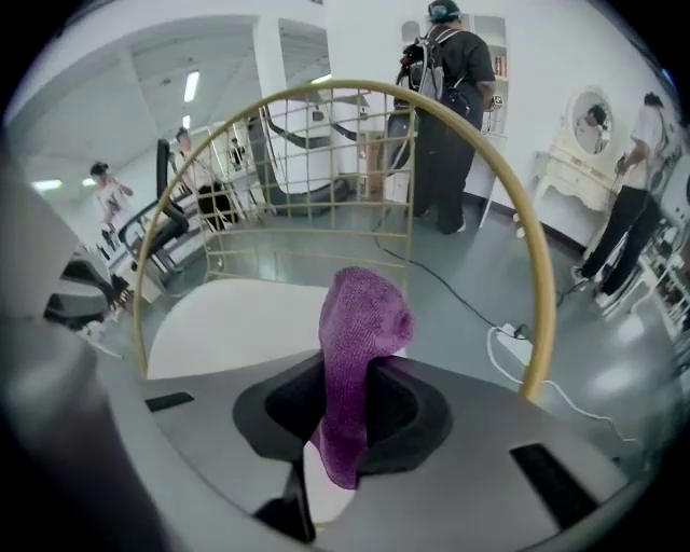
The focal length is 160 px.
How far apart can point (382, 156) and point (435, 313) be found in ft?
5.101

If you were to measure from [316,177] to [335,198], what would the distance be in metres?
0.294

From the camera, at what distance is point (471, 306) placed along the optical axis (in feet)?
2.132

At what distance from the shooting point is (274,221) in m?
1.563

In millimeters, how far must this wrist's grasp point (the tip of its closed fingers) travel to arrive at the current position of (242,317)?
208

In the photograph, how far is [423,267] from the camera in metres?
0.863

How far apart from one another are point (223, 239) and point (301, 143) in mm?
1222

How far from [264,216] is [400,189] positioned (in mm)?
1455

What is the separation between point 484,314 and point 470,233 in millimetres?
737

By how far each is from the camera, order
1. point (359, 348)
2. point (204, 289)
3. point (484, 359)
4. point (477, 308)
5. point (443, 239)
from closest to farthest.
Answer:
point (359, 348), point (204, 289), point (484, 359), point (477, 308), point (443, 239)

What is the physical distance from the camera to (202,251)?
1.380m

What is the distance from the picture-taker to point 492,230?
108.1cm

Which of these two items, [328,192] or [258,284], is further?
[328,192]

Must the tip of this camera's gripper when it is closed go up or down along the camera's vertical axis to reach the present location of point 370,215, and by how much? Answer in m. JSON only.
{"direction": "up", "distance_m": 0.577}

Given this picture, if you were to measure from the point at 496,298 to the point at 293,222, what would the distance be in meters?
1.617

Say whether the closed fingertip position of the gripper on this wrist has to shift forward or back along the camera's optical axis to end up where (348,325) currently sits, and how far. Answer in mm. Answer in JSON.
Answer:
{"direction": "back", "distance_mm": 24}

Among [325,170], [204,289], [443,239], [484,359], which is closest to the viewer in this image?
[204,289]

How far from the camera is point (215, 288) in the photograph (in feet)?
0.871

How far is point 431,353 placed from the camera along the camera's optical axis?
541mm

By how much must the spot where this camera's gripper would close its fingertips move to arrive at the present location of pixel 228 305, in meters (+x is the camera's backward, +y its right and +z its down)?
(-0.141, -0.197, 0.002)

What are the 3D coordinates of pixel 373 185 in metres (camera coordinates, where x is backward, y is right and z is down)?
(-1.614, 0.301, -0.935)

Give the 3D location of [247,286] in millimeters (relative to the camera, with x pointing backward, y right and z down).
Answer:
(-277, -181, 23)

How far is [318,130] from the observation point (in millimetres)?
1106

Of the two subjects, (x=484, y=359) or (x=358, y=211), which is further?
(x=358, y=211)

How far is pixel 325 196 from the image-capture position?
1.400m

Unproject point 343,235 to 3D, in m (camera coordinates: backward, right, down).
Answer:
(-1.227, -0.014, -0.290)
